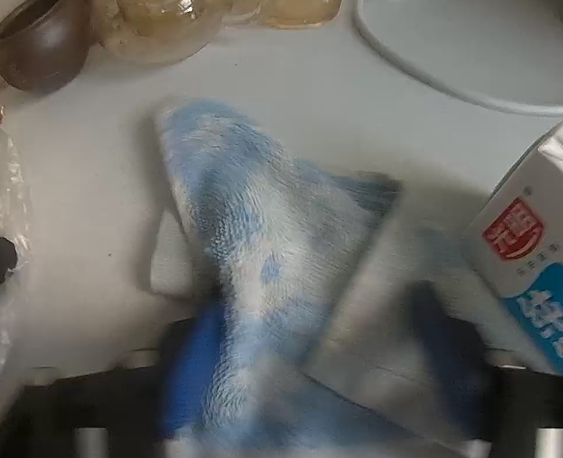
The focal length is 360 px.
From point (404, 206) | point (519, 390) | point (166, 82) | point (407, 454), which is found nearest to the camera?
point (519, 390)

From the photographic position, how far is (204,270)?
0.133 m

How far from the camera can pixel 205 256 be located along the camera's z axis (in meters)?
0.131

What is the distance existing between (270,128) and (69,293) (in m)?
0.121

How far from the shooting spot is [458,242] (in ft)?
0.442

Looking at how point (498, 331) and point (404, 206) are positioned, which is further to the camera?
point (404, 206)

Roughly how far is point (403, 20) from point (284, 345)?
21.5 cm

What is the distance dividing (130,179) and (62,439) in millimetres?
125

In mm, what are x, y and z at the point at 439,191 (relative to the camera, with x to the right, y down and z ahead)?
(69, -16, 145)

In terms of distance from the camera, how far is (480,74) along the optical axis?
177 millimetres

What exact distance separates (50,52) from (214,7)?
4.18 inches

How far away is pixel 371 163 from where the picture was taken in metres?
0.154

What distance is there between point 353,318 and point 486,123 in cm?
12.6

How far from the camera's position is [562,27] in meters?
0.209

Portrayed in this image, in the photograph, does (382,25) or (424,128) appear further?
(382,25)

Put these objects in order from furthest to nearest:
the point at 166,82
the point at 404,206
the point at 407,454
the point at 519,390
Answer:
the point at 166,82
the point at 404,206
the point at 407,454
the point at 519,390

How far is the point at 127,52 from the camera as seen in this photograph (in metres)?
0.185

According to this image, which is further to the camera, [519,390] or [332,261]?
[332,261]

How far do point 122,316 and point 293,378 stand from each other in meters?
0.072

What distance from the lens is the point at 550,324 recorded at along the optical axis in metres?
0.098

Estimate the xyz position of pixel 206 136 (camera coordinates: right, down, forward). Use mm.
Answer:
(-33, -39, 150)

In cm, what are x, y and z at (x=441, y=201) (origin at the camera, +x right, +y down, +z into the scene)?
(6.9, -1.1, 14.3)

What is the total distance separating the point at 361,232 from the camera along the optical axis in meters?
0.137
